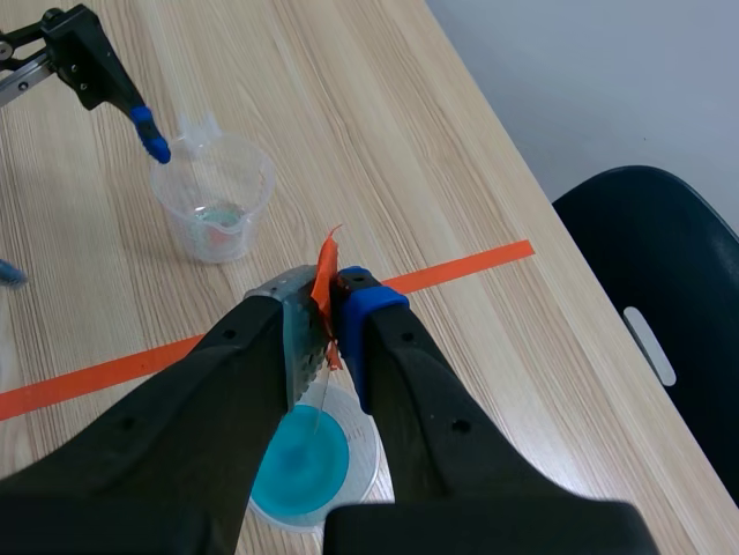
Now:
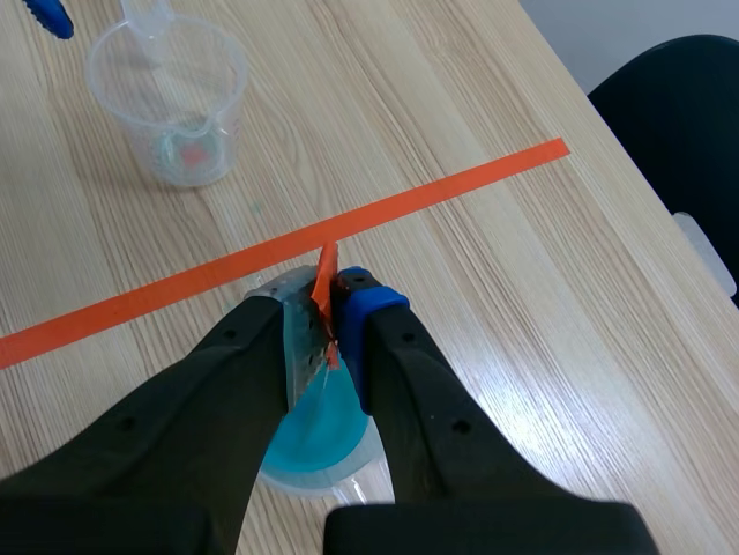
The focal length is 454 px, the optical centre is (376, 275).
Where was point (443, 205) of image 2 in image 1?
[424, 291]
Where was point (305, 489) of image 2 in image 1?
[289, 525]
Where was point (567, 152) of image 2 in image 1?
[532, 252]
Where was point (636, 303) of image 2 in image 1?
[582, 387]
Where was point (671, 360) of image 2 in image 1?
[609, 439]
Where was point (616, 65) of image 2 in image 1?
[590, 163]
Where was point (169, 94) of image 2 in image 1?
[204, 182]
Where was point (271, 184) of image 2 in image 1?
[282, 264]
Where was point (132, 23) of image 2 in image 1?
[187, 136]
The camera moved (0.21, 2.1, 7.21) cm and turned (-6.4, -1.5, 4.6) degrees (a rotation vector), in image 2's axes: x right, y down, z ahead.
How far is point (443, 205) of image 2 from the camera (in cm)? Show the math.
In image 1: (424, 291)
Lens distortion: small
Without the rotation = (424, 291) rotated by (6.4, 1.5, -4.6) degrees = (435, 236)
Disparity in y = 236 - 205 = 31 px
Pixels from centre = 236 - 275 = -39 px
Depth = (focal length · move down - pixels from centre · move ahead) / disparity = (454 · 2.1 - (-39) · 7.21) / 31 = (953.4 - (-281.19)) / 31 = 1234.59 / 31 = 39.8 cm
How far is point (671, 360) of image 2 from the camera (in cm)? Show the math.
In image 1: (609, 439)
Lens distortion: small
Without the rotation = (609, 439) rotated by (6.4, 1.5, -4.6) degrees = (627, 367)
Disparity in x = 627 - 671 = -44 px
Pixels from centre = 627 - 376 = 251 px
Depth = (focal length · move right - pixels from centre · move ahead) / disparity = (454 · 0.21 - 251 · 7.21) / (-44) = (95.34 - 1809.71) / (-44) = -1714.37 / (-44) = 39.0 cm
